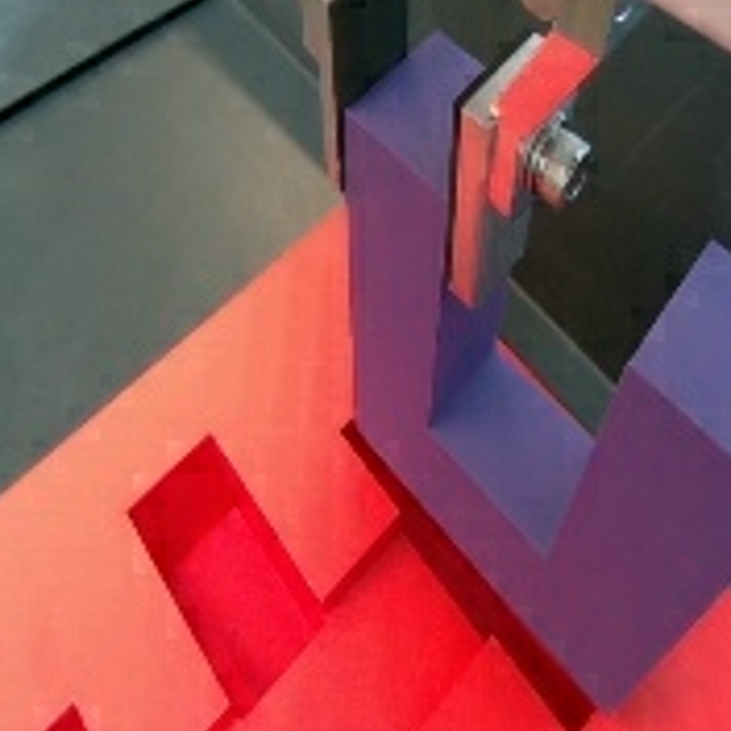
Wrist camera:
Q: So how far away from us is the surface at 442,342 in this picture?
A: Approximately 163 mm
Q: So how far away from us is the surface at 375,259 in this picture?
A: Approximately 160 mm
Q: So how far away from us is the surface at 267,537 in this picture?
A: Approximately 236 mm
